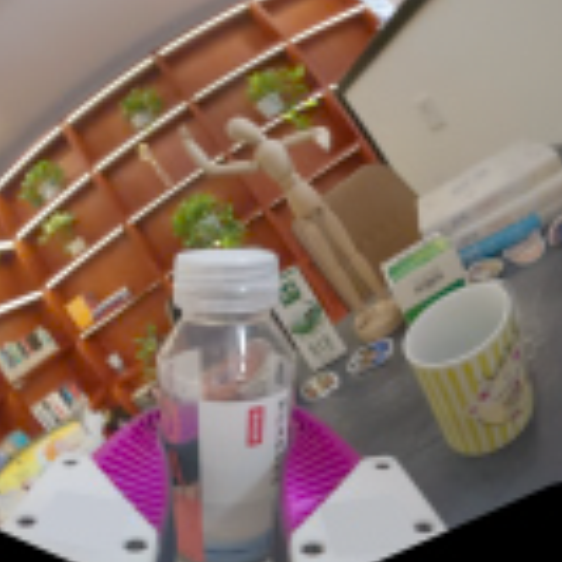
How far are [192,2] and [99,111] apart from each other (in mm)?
1082

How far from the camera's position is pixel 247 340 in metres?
0.10

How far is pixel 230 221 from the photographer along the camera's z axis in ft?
7.55

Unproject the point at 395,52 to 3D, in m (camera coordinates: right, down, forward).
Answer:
(0.329, -0.593, 0.813)

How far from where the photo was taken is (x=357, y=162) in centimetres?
252.4

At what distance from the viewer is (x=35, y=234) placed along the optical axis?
8.066 ft

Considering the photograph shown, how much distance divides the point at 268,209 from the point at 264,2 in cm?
163.2

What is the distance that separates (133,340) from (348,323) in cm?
252.4

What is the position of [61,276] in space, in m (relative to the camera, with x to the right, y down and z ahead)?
(-1.668, -0.011, 2.472)

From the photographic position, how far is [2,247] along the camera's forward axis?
7.073 ft

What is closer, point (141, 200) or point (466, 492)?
point (466, 492)

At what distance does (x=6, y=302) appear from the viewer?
2020 mm

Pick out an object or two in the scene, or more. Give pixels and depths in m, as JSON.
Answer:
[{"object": "pale yellow-green mug", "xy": [466, 369], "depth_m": 0.186}]

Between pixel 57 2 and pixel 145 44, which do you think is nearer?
pixel 57 2

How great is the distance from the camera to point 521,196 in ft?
1.26

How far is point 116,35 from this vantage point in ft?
6.18

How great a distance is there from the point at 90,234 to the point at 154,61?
137.1 centimetres
